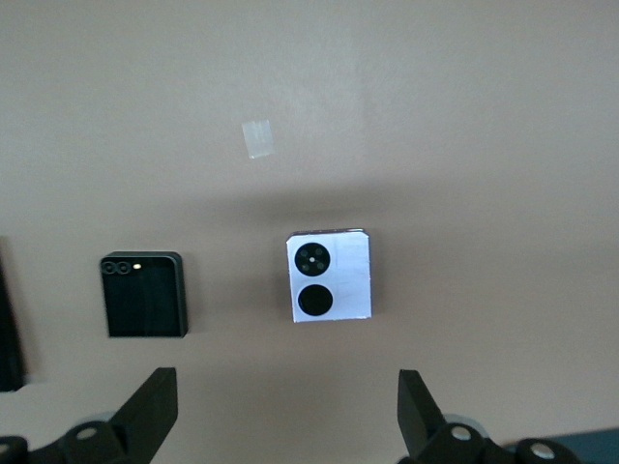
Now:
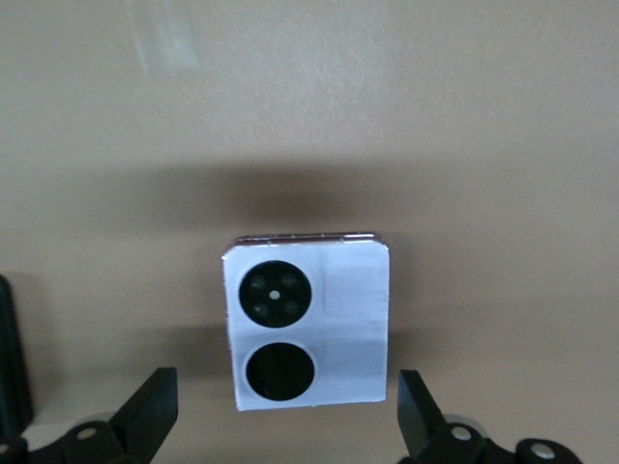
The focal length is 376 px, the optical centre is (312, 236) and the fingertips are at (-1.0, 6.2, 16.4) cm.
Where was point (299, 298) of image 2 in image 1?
[324, 261]
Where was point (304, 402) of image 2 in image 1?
[328, 317]
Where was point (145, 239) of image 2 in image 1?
[248, 234]
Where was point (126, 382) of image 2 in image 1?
[235, 311]
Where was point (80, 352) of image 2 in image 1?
[214, 294]
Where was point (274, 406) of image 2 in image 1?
[312, 319]
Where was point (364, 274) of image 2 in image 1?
[355, 248]
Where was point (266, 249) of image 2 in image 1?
[307, 237]
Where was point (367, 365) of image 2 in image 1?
[360, 297]
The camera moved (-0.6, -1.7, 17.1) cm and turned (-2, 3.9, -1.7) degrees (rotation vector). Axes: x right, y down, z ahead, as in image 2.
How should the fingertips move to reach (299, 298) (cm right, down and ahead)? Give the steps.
In image 1: (324, 261)
Lens distortion: small
Without the rotation = (324, 261) rotated by (2, -3.9, 1.7) degrees = (298, 248)
Disparity in y = 248 - 298 = -50 px
Pixels from centre = 248 - 236 = 12 px
Depth = (focal length * move down - pixels from centre * move ahead) / disparity = (376 * (-1.7) - 12 * 17.1) / (-50) = (-639.2 - 205.2) / (-50) = -844.4 / (-50) = 16.9 cm
Right of the camera = (x - centre x) * depth / focal length = (299 - 312) * 16.9 / 376 = -0.6 cm
Down from the camera = (y - centre y) * depth / focal length = (298 - 236) * 16.9 / 376 = 2.8 cm
From the fingertips = (right, down, depth) - fingertips = (-0.6, 2.8, 16.9) - (-1.0, 6.2, 16.4) = (0.4, -3.4, 0.5) cm
Between the fingers? no
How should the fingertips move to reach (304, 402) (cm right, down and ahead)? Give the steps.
In image 1: (328, 317)
Lens distortion: small
Without the rotation = (328, 317) rotated by (2, -3.9, 1.7) degrees = (300, 303)
Disparity in y = 303 - 402 = -99 px
Pixels from centre = 303 - 236 = 67 px
Depth = (focal length * move down - pixels from centre * move ahead) / disparity = (376 * (-1.7) - 67 * 17.1) / (-99) = (-639.2 - 1145.7) / (-99) = -1784.9 / (-99) = 18.0 cm
Right of the camera = (x - centre x) * depth / focal length = (304 - 312) * 18.0 / 376 = -0.4 cm
Down from the camera = (y - centre y) * depth / focal length = (402 - 236) * 18.0 / 376 = 7.9 cm
From the fingertips = (right, down, depth) - fingertips = (-0.4, 7.9, 18.0) - (-1.0, 6.2, 16.4) = (0.6, 1.7, 1.6) cm
Between the fingers? no
